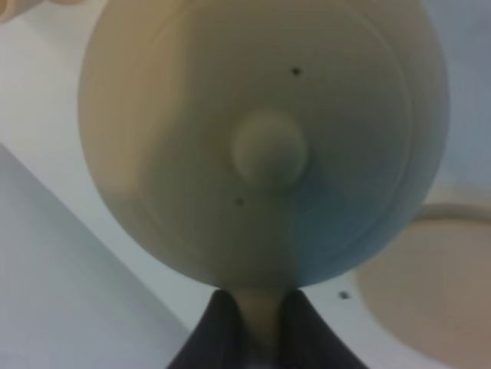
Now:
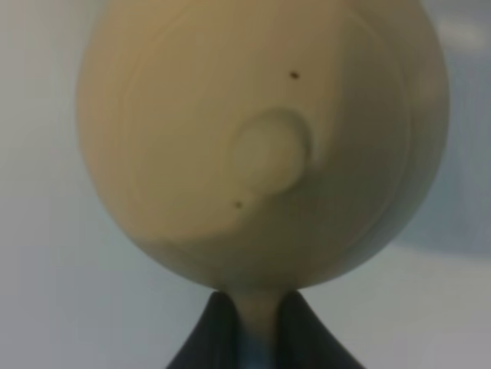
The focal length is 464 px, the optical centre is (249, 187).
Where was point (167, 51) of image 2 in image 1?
out of view
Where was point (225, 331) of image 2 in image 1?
on the gripper
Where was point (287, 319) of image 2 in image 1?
on the gripper
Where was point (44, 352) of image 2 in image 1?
out of view
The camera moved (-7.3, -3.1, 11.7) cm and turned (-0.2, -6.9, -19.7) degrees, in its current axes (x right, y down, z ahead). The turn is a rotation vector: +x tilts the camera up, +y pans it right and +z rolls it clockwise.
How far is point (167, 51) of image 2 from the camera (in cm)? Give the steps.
In image 1: out of view, so can't triangulate
Depth ≈ 8.7 cm
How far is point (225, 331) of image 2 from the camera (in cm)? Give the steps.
In image 1: it moves with the camera, so can't triangulate
Depth ≈ 9.5 cm
